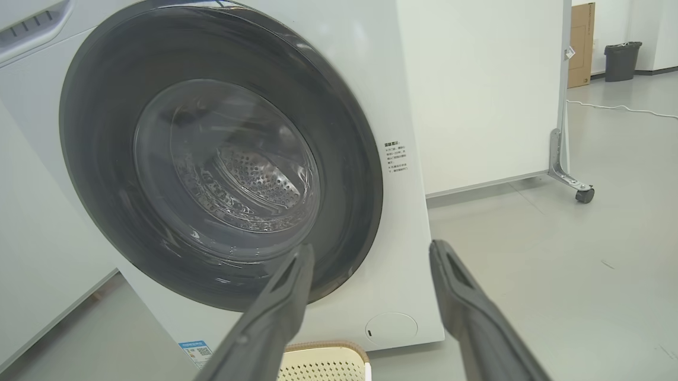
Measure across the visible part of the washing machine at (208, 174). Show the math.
Real size ≈ 57.4 cm
Edges: (53, 176), (419, 172)
Size in the image = √((419 − 53)² + (176 − 172)²) = 366 px
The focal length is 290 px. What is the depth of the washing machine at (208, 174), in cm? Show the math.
Distance from the camera = focal length × real size / size in the image = 290 × 57.4 / 366 = 45.5 cm
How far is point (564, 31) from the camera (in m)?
0.919
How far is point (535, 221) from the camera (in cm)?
96.8
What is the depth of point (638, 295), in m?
0.632
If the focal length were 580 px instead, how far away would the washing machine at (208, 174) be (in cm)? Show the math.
Distance from the camera = focal length × real size / size in the image = 580 × 57.4 / 366 = 91.0 cm
